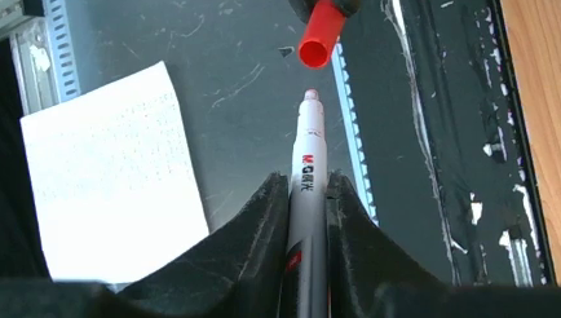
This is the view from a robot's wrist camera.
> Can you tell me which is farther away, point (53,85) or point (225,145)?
Point (53,85)
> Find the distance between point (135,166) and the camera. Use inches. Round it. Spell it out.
Twenty-three inches
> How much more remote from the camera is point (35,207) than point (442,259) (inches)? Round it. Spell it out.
Thirteen inches
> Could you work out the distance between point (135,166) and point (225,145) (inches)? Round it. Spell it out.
Five inches
